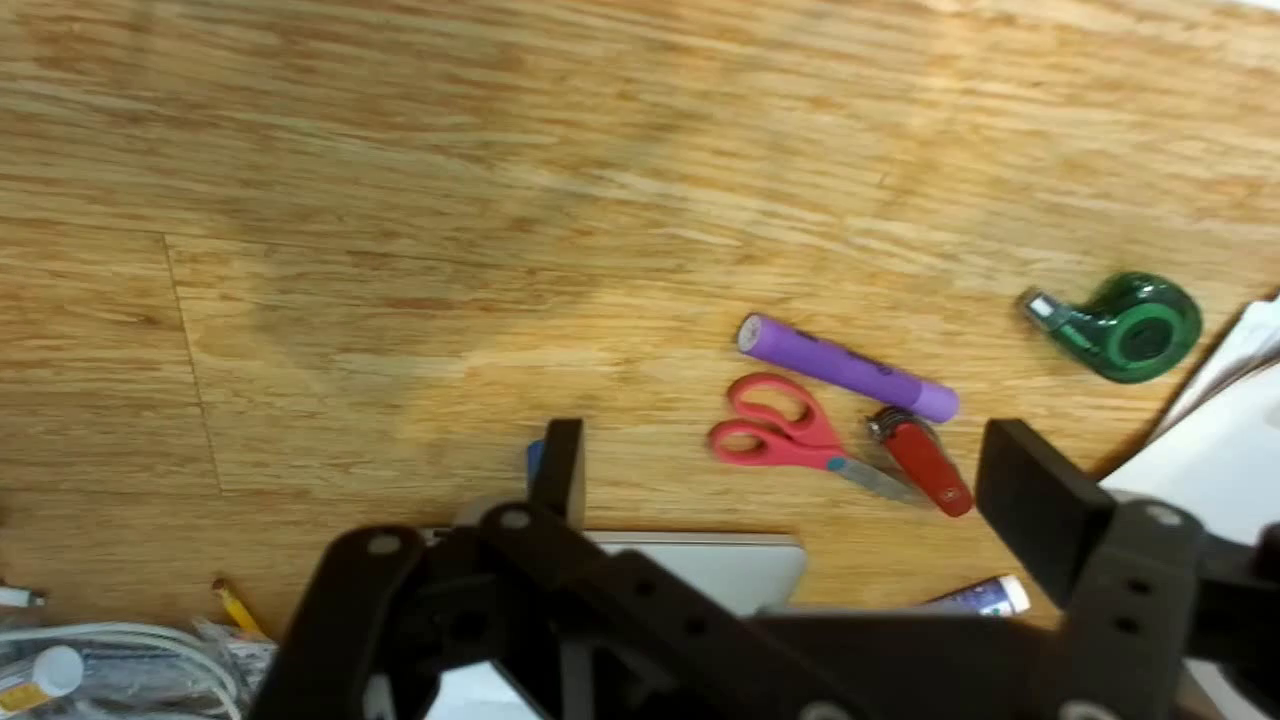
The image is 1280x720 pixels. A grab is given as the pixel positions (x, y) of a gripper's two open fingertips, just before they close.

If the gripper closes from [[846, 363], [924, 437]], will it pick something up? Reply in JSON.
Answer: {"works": false, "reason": "too_narrow"}

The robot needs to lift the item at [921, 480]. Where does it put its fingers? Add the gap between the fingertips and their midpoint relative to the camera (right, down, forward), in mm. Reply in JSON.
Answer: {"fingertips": [[837, 430], [939, 354]], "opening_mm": 60, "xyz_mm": [116, 14, 352]}

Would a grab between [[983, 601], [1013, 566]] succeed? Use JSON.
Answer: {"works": true}

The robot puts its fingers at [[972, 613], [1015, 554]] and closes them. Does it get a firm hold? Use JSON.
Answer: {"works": true}

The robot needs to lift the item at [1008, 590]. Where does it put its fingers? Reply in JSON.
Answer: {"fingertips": [[985, 612], [1011, 554]]}

